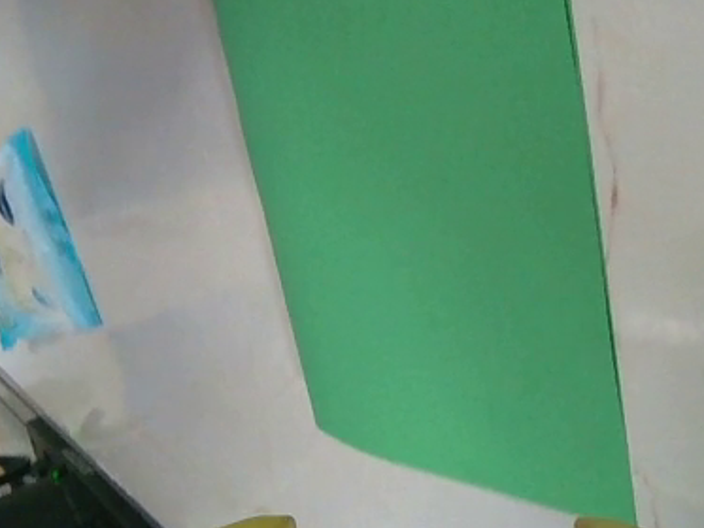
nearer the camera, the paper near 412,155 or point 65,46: The paper near 412,155
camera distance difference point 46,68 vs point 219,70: 110 mm
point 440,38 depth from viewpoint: 129 mm
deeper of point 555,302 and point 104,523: Point 104,523
